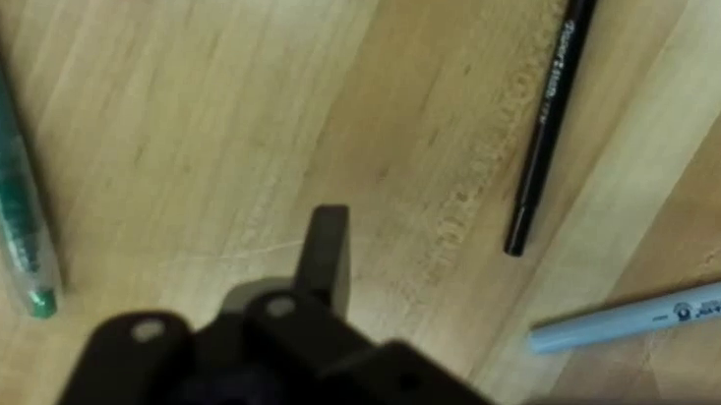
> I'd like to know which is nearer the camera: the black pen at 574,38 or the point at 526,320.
The black pen at 574,38.
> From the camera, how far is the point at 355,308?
232mm.
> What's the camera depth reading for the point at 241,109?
204mm.
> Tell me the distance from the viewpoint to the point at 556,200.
216mm.
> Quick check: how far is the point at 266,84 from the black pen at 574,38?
86mm.
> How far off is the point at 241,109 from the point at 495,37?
73mm.
